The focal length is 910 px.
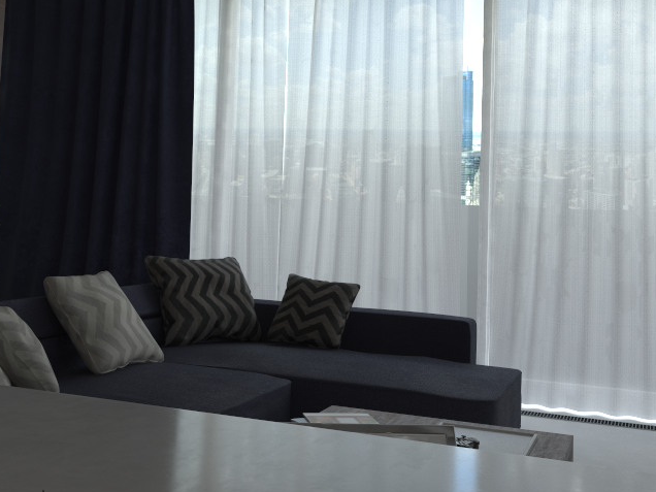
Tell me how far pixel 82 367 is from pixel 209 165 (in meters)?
2.19

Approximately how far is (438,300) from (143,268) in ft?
6.28

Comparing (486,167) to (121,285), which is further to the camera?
(121,285)

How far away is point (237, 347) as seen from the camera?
4.49 meters

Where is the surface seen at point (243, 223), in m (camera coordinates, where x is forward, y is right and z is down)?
(5.73, -0.53, -0.14)

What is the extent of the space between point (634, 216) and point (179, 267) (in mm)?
2413

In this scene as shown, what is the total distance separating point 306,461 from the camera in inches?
37.0

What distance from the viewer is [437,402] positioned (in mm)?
3798

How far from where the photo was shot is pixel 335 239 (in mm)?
5477

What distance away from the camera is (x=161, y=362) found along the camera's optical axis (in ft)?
13.4

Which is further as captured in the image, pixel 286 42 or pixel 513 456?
pixel 286 42

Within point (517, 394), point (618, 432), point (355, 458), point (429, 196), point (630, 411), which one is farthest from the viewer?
point (429, 196)

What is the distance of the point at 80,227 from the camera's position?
19.8ft

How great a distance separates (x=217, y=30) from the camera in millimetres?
5787

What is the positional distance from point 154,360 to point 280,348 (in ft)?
2.34

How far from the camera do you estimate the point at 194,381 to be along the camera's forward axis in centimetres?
369

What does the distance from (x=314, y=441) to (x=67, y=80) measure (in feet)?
18.0

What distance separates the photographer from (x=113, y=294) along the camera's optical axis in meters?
3.94

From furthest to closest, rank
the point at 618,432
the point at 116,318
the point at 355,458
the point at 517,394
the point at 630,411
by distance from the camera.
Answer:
the point at 630,411, the point at 618,432, the point at 517,394, the point at 116,318, the point at 355,458

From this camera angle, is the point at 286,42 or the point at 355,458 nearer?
the point at 355,458

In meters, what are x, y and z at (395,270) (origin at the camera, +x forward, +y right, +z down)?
(5.41, 0.39, 0.14)

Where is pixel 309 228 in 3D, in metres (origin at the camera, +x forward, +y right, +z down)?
(5.56, -0.11, -0.11)

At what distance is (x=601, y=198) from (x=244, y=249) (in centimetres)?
215
